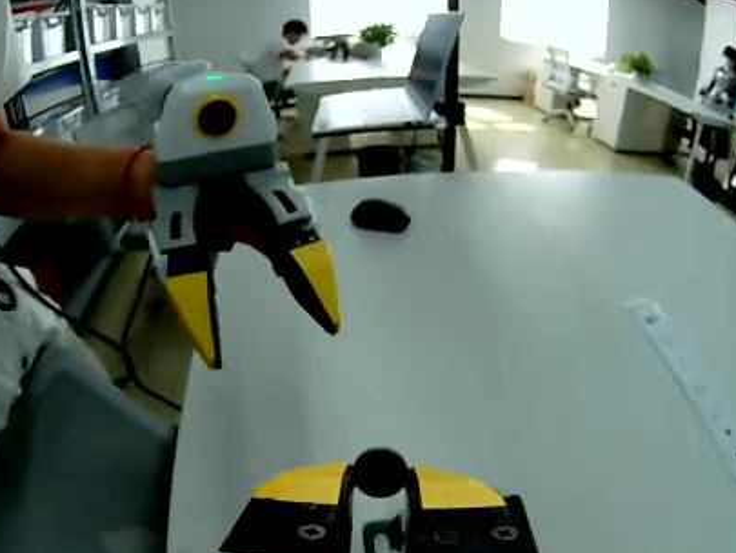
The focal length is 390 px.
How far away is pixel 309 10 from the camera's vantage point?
10.946 ft

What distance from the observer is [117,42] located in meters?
1.54

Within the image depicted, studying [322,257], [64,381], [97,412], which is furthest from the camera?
[97,412]

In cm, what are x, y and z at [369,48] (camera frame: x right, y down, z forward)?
(1.1, -177.5, 262.6)

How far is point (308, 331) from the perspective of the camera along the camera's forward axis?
1.471ft

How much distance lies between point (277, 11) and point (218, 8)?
65.4 centimetres

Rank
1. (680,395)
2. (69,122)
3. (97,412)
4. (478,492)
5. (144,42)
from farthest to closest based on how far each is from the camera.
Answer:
(144,42), (69,122), (680,395), (97,412), (478,492)

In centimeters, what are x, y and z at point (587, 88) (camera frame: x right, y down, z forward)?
(244.9, -211.6, 343.3)

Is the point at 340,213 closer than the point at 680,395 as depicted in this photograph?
No

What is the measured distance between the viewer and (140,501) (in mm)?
269

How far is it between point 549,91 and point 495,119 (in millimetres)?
829

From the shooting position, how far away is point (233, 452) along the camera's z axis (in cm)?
32.6

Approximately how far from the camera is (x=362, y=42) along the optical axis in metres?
2.64

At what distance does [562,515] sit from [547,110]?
452.1 centimetres

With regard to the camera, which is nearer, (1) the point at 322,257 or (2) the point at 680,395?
(1) the point at 322,257

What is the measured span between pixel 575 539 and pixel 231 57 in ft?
14.80

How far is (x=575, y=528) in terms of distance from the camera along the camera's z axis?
247 millimetres

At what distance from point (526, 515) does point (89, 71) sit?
2.19m

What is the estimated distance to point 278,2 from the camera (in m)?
3.25

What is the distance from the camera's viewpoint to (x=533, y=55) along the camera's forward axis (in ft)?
12.69

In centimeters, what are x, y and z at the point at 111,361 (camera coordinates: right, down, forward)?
(-106.1, 34.5, 131.4)

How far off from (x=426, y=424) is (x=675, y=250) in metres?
0.60

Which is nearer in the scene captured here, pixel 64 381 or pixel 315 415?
pixel 64 381
